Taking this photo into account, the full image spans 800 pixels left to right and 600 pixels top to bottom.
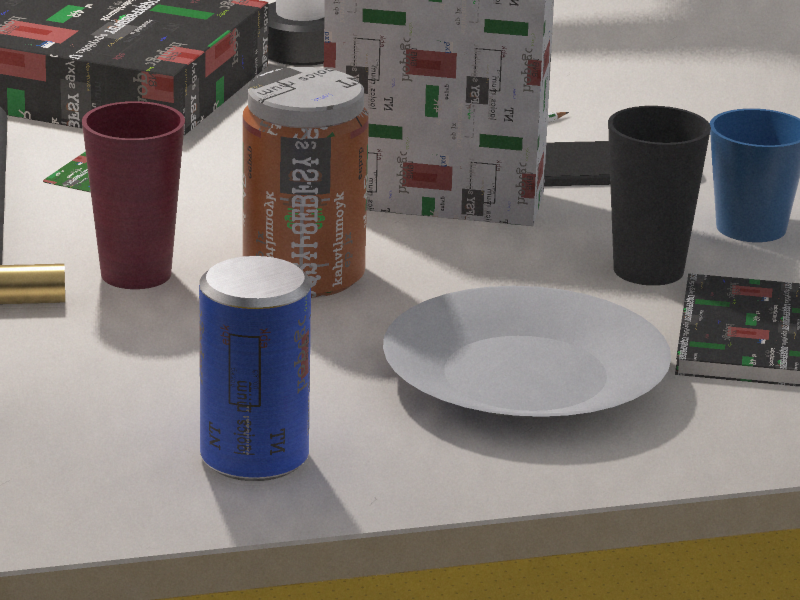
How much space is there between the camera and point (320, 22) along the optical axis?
2.250 m

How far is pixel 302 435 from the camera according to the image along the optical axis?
1.634m

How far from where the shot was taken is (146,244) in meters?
1.849

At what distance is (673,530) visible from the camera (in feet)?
5.356

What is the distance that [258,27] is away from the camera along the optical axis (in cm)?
221.7

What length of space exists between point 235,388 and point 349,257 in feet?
0.898

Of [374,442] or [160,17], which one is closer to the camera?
[374,442]

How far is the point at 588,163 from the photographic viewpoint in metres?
2.064

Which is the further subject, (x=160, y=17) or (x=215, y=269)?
(x=160, y=17)

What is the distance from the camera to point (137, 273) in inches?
73.18

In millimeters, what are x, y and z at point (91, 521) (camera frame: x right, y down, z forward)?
(-180, 129, 1585)

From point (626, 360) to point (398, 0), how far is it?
12.94 inches

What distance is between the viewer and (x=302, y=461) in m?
1.642

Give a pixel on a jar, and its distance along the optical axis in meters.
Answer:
(307, 174), 1.814 meters

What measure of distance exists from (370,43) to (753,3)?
1.960ft

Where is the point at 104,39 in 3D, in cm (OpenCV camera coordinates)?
(-23.2, -20.5, 213.7)

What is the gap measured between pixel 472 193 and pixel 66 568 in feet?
1.792

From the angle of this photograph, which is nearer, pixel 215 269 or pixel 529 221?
pixel 215 269
